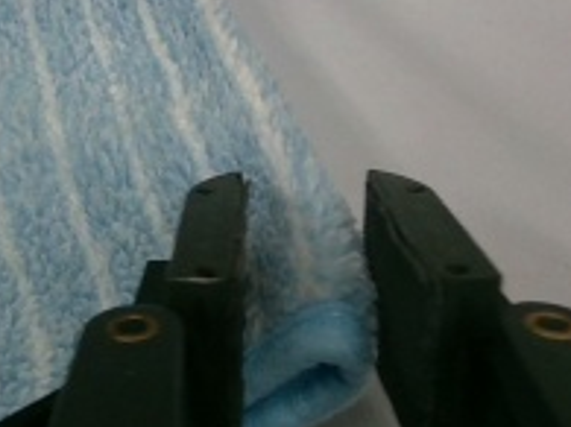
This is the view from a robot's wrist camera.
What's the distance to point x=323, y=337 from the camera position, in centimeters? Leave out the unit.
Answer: 8.8
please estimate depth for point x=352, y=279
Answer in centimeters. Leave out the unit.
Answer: 9.4
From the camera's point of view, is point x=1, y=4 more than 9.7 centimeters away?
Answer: yes
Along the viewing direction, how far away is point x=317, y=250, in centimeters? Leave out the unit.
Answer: 9.6
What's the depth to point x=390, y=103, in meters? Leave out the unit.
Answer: 0.152
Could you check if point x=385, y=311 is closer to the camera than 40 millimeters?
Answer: no
